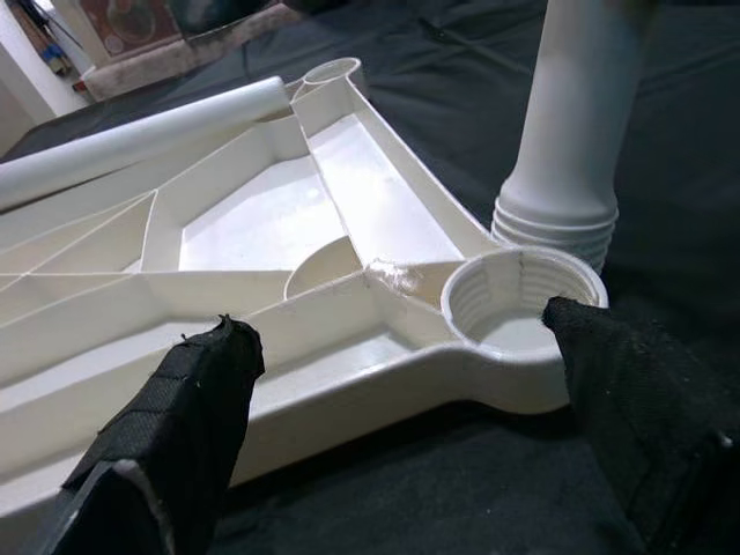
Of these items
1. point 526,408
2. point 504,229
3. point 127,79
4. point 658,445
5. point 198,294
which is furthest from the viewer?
point 127,79

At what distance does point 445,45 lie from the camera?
45.4cm

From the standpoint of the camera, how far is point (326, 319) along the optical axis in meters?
0.189

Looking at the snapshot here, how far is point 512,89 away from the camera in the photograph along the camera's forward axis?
1.109 ft

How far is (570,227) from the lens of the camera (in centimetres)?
17.4

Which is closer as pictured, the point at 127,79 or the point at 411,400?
the point at 411,400

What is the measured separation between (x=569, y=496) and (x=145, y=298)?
213 mm

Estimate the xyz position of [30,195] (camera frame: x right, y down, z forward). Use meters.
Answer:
(-0.260, -0.062, 0.349)

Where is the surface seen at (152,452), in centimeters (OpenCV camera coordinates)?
(-2.9, 2.3, 6.1)

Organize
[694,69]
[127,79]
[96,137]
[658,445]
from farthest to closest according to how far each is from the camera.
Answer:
[127,79]
[96,137]
[694,69]
[658,445]

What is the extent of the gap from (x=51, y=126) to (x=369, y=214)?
64.1 centimetres

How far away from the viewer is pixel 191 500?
0.070 m

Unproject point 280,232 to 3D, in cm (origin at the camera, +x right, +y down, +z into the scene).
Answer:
(-5.7, -2.7, 28.0)

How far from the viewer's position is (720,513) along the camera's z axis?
0.060 meters

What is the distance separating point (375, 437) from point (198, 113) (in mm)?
304

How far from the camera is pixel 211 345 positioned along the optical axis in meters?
0.083

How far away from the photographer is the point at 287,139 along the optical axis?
0.368m

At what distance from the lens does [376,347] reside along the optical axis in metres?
0.191

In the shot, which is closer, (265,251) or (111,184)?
(265,251)

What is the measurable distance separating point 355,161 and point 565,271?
7.54 inches

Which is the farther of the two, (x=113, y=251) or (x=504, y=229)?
(x=113, y=251)

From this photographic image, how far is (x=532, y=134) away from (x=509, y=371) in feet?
0.293

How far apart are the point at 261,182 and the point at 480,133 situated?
6.14 inches
